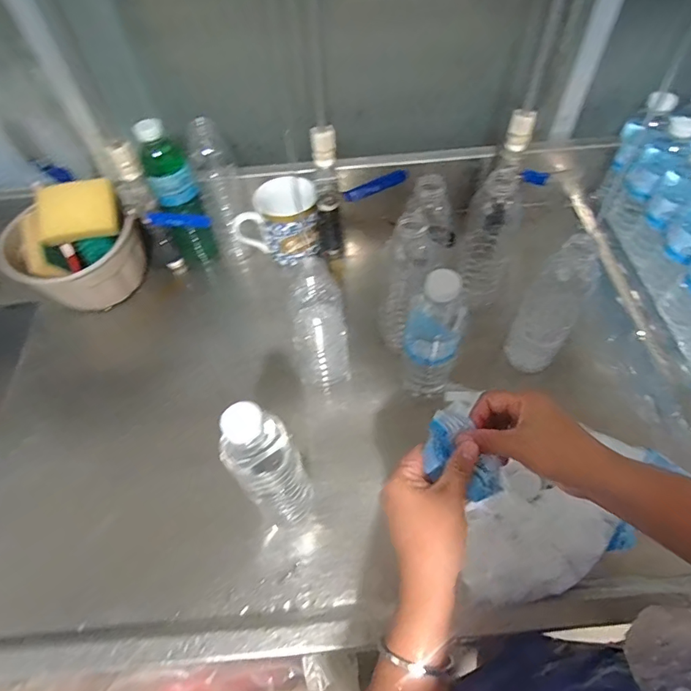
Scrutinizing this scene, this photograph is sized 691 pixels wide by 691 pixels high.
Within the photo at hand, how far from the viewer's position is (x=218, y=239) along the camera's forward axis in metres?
0.72

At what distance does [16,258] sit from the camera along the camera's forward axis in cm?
61.9

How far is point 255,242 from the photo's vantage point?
2.311ft

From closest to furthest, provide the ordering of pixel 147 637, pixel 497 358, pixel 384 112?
pixel 147 637, pixel 497 358, pixel 384 112

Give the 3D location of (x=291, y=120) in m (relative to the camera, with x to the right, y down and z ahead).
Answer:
(-0.093, -0.391, 0.816)

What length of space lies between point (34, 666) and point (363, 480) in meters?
0.38

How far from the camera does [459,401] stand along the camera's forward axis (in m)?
0.56

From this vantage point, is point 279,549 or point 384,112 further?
point 384,112

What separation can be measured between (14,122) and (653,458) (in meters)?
1.01

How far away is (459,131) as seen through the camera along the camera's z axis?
798mm

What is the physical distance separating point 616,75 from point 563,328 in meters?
0.40

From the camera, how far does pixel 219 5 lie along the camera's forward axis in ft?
2.30

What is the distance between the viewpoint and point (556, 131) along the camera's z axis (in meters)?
0.72

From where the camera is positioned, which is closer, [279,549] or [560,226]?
[279,549]

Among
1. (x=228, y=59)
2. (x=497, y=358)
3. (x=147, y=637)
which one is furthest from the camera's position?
(x=228, y=59)

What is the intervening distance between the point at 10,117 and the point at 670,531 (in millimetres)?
995

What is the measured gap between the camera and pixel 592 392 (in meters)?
0.58

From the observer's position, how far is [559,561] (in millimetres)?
440

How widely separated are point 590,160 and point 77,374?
0.83 m

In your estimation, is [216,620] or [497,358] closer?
[216,620]

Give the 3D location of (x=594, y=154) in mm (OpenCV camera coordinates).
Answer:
(380, -291, 713)

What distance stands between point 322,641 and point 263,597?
0.247 ft

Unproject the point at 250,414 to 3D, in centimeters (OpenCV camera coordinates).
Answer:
(-7.5, 5.5, 37.0)
